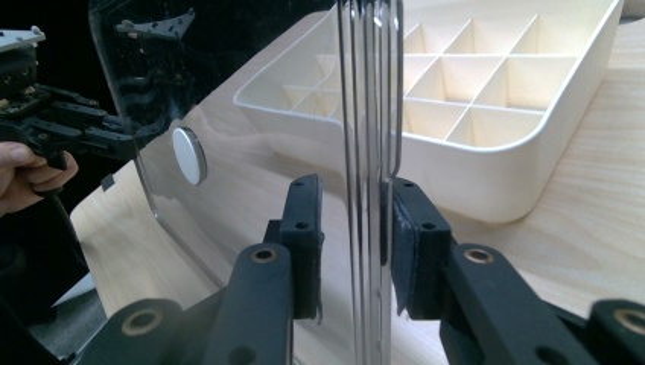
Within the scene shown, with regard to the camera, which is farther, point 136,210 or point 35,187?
point 136,210

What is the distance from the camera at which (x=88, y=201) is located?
520 mm

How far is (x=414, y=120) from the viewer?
27.9 cm

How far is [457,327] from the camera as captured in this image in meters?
0.070

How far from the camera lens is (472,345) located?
2.55 inches

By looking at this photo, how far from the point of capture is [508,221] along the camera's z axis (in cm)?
21.1

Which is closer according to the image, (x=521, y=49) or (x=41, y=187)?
(x=521, y=49)

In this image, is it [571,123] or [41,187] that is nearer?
[571,123]

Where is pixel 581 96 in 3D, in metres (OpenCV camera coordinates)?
(0.174, -0.058, 0.218)

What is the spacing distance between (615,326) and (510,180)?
0.143 meters

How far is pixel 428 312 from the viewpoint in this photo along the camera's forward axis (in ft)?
0.261

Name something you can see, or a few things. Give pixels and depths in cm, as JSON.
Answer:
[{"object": "tray", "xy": [487, 92], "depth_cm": 24.8}]

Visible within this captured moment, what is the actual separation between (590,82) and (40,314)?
1912 millimetres

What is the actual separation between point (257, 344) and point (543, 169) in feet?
0.692

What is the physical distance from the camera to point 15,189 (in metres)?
0.328

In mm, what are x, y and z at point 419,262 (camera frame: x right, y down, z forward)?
(23, 18, 76)

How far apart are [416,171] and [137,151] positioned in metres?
0.243

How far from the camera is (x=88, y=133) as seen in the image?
0.936ft
